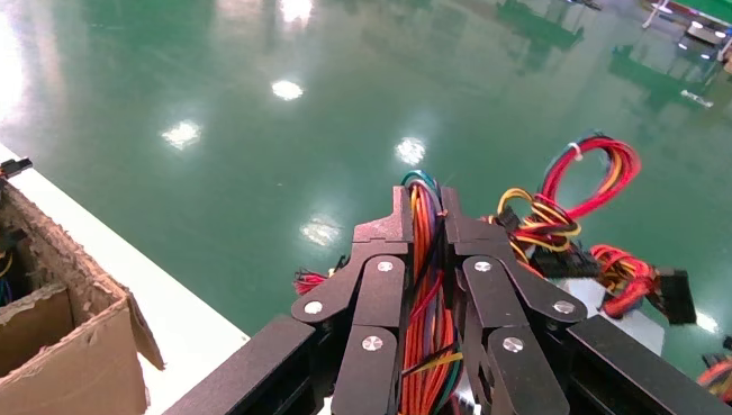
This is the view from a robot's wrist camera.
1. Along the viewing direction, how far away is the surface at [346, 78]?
It's about 265.6 cm away.
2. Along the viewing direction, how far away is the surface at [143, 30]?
It's about 257.9 cm away.
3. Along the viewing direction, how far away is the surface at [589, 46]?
It's about 400.2 cm away.
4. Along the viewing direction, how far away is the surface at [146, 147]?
It's about 194.0 cm away.
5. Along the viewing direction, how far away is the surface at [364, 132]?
It's about 231.1 cm away.
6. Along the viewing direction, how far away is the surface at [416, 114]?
It's about 253.7 cm away.
